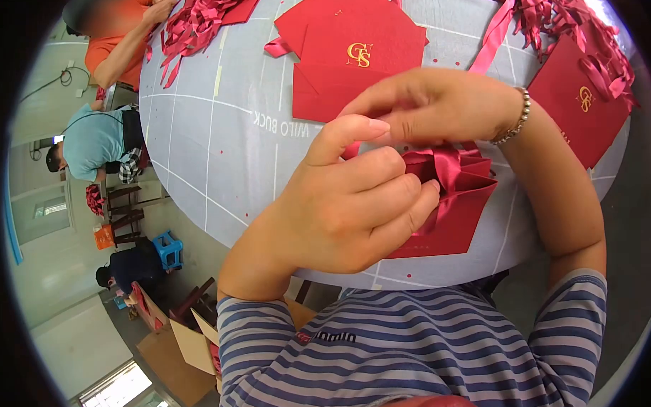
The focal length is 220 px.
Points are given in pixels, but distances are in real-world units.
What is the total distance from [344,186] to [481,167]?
0.358ft

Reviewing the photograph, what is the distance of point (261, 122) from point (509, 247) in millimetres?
372

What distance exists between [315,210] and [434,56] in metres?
0.23

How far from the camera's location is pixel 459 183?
139 millimetres

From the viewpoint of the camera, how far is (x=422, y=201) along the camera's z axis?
126 millimetres

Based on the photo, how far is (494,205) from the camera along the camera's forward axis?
20.0cm

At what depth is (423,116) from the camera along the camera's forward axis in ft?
0.40

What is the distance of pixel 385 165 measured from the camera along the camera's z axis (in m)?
0.11

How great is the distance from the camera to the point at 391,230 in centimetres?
12.0

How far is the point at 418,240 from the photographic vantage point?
0.20 m

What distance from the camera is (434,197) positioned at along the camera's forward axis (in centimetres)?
13.1

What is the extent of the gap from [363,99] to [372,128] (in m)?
0.08

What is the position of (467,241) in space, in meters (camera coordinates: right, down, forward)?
(0.156, 0.042, 0.203)

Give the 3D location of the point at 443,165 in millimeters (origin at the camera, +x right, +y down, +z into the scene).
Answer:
(85, -28, 140)

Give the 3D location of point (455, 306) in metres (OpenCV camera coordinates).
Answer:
(0.153, 0.124, 0.207)

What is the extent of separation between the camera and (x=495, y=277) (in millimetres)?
343
